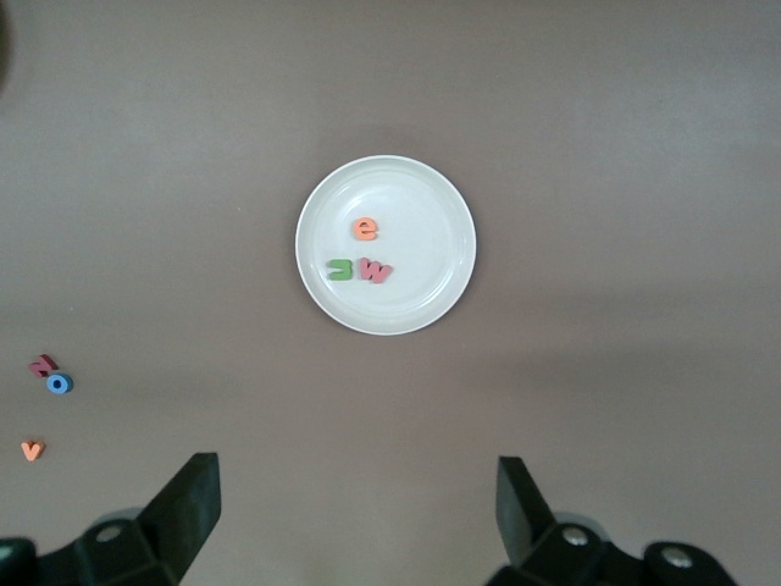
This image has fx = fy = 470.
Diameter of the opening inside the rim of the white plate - 18.7 centimeters
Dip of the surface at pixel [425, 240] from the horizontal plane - 3°
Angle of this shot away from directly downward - 11°
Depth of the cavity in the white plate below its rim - 1.9 centimeters
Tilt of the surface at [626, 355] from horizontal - 0°
